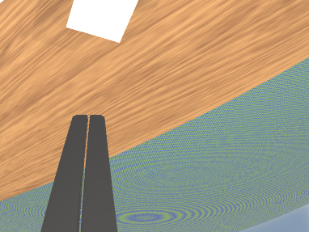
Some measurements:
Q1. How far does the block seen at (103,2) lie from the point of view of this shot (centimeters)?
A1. Around 14.1 centimeters.

